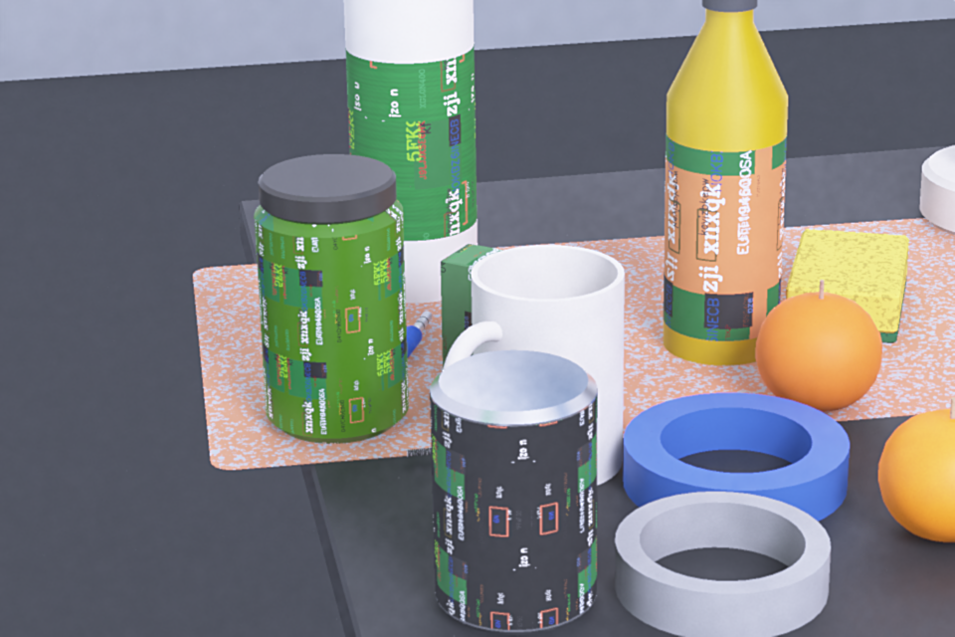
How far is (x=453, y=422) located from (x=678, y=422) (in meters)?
0.217

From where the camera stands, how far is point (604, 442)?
114.9 cm

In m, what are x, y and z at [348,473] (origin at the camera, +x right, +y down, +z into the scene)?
(-0.066, 0.079, 1.172)

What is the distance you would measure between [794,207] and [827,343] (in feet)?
1.129

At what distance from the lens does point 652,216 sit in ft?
4.967

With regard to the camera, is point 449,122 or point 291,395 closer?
point 291,395

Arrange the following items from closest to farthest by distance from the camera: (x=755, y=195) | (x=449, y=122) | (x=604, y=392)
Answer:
(x=604, y=392) → (x=755, y=195) → (x=449, y=122)

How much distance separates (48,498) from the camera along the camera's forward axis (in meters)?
2.937

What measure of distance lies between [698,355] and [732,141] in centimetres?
12.9

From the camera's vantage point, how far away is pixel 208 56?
4710 mm

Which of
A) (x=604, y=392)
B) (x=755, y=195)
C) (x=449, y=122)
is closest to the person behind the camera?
(x=604, y=392)

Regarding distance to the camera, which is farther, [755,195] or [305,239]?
[755,195]

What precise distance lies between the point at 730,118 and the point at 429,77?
19.3 cm

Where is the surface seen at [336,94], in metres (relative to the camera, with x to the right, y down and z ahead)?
(-0.279, -0.444, 4.533)

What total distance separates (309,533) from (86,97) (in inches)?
76.06

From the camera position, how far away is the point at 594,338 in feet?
3.680

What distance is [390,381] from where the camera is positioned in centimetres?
119.9

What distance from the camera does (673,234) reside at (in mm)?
1276

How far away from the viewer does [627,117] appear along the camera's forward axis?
436.1 centimetres

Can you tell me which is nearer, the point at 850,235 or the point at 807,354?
the point at 807,354

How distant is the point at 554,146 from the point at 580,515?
10.590 ft

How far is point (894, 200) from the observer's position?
1535 mm

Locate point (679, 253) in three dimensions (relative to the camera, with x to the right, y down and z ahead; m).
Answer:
(0.113, -0.036, 1.275)
